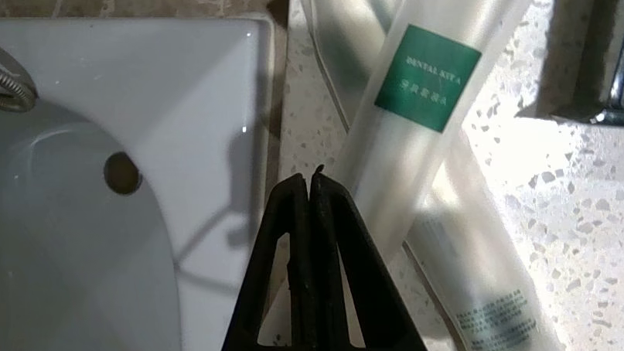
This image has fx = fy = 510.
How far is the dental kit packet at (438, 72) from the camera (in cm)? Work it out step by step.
True size ≈ 3.7 cm
Endpoints: (384, 42), (477, 94)
Size in pixels = √((477 - 384)² + (94 - 42)²) = 107 px
Depth = focal length · true size / size in pixels = 510 · 3.7 / 107 = 17.6 cm
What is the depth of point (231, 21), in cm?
45.9
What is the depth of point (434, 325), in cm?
20.7
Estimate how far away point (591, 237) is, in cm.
18.4
